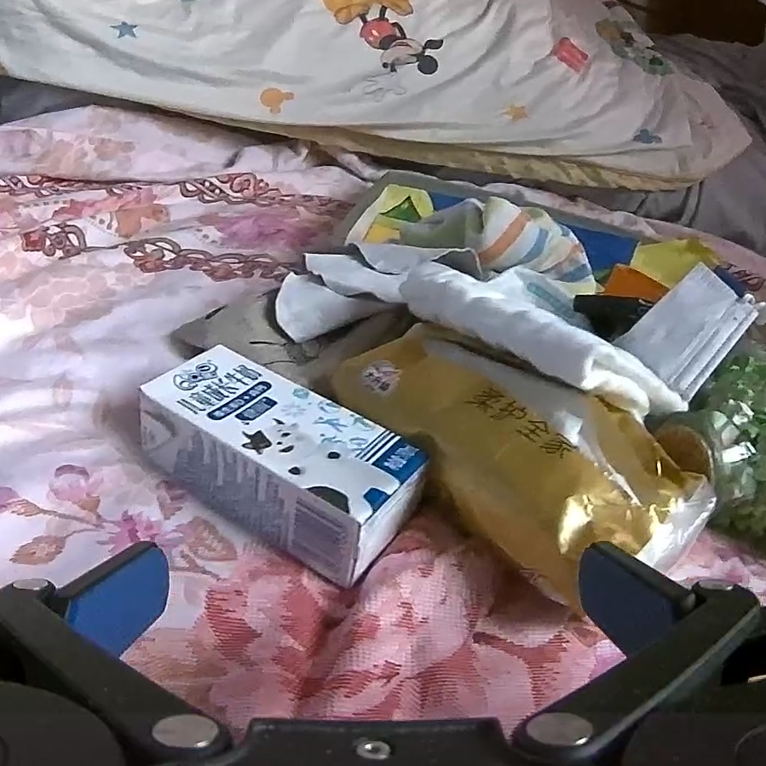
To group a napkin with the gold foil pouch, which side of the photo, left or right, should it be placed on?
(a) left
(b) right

(b)

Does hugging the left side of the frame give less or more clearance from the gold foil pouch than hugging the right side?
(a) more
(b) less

(a)

